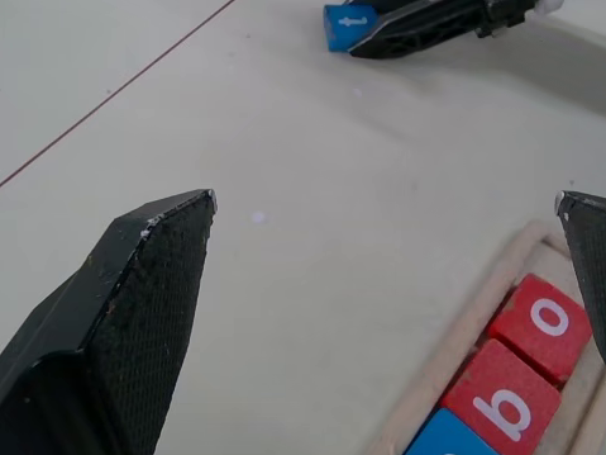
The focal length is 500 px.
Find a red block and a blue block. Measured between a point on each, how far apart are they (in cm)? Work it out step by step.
Red block: at (500, 397), depth ≈ 16.7 cm
Blue block: at (348, 23), depth ≈ 27.0 cm
Gap in the image plane ≈ 16.4 cm
Depth gap = 27.0 − 16.7 = 10.3 cm
Total distance = √(gap in the image plane² + depth gap²) = √(16.4² + 10.3²) = 19.4 cm
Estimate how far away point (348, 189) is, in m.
0.222
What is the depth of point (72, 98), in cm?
22.5
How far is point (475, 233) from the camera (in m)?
0.214
